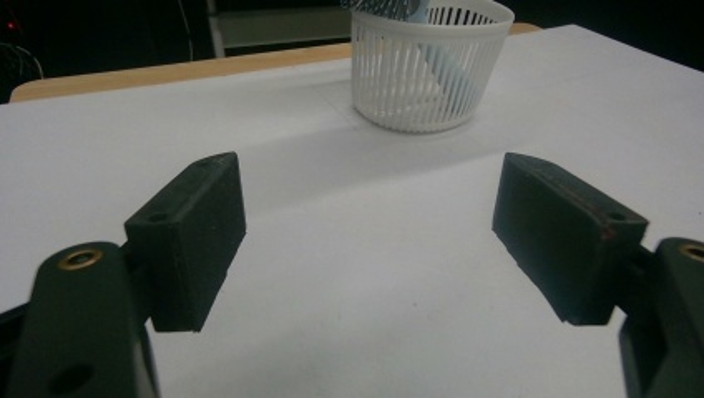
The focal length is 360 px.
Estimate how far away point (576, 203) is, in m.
0.080
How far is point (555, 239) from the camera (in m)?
0.085
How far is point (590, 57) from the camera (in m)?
0.536
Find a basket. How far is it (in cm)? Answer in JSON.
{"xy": [420, 62], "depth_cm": 27.7}
